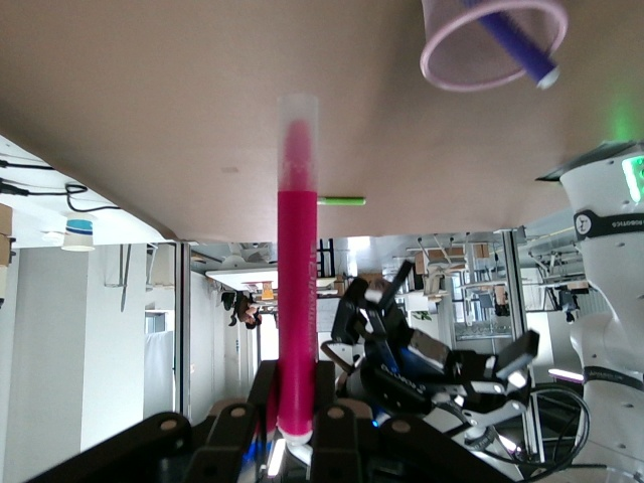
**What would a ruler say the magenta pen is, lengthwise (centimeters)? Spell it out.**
twelve centimetres

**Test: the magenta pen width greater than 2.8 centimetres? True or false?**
false

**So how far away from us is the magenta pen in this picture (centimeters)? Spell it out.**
fourteen centimetres

